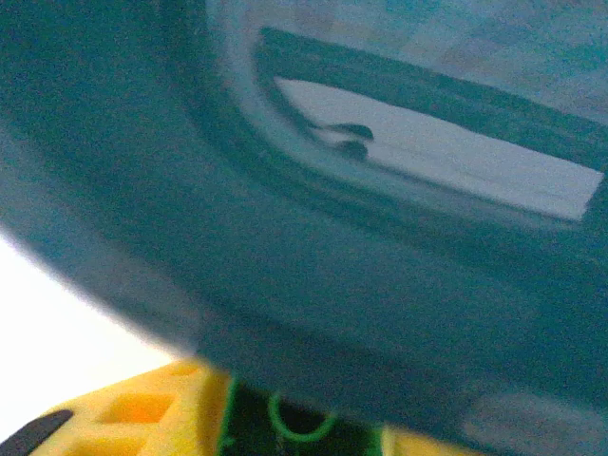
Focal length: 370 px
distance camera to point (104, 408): 6.4 cm.
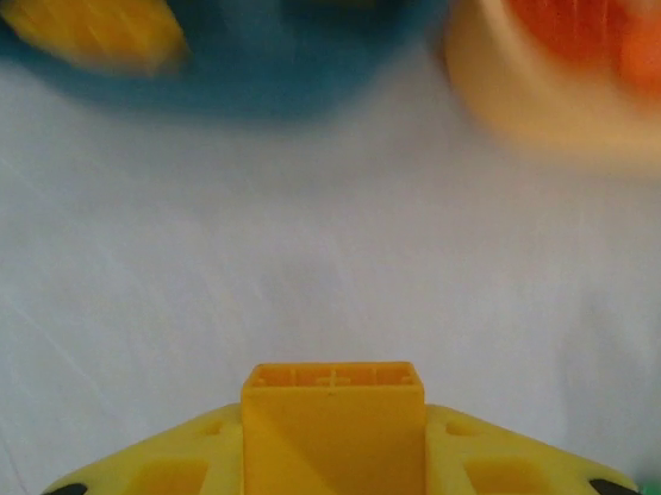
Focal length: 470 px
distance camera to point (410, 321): 18.8 cm.
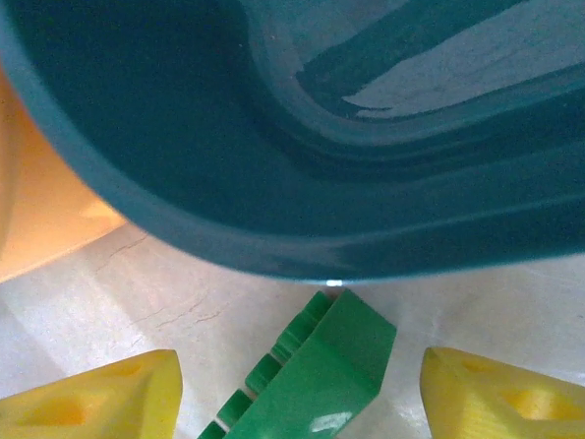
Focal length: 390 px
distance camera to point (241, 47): 10.0 cm.
